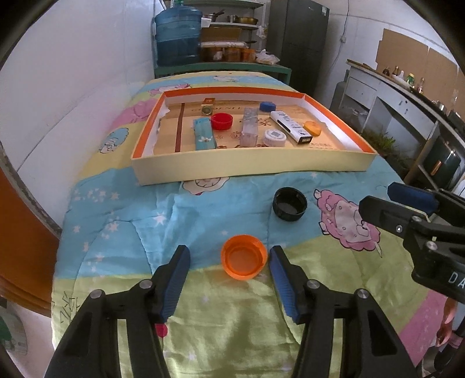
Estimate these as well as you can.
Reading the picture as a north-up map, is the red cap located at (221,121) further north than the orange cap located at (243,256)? yes
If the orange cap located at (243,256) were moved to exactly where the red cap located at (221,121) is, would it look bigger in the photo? no
